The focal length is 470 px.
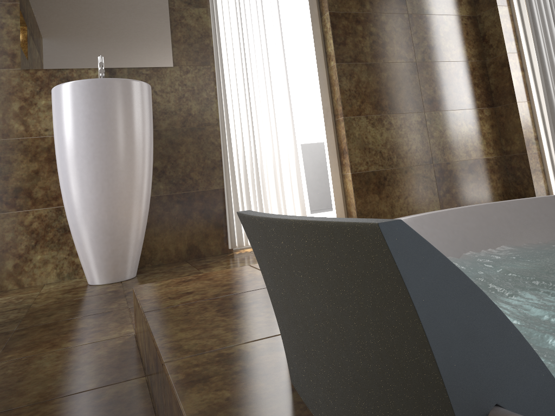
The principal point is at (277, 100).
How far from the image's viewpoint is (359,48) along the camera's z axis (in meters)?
3.14

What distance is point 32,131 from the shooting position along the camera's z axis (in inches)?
92.8

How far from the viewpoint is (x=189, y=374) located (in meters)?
0.62

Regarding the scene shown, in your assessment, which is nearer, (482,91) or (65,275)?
(65,275)

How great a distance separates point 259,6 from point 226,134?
0.83 m

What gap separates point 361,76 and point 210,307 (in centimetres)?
233

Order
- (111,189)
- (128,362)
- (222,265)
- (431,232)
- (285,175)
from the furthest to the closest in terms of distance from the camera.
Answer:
(285,175) → (222,265) → (111,189) → (431,232) → (128,362)

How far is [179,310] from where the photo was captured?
96cm

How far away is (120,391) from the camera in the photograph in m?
0.90

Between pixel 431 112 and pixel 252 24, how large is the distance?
1.38 meters

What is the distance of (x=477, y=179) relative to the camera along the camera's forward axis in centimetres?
327

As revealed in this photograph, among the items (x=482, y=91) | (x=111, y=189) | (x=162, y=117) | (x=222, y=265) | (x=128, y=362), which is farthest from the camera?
(x=482, y=91)

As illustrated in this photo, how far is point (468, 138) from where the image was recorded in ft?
10.9

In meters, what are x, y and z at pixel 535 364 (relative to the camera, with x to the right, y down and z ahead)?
(0.17, 0.17, 0.31)

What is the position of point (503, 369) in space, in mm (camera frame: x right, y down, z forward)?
(143, 171, 297)

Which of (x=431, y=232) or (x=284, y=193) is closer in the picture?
(x=431, y=232)

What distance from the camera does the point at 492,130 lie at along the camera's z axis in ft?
11.2

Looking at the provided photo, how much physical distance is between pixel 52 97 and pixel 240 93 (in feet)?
3.31

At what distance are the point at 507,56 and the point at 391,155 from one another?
1150 mm

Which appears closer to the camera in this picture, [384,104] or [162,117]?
[162,117]

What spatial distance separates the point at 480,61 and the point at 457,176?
909mm

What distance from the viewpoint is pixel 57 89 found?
2.12m

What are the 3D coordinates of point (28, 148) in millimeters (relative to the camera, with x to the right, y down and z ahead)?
(-1241, 242, 2338)
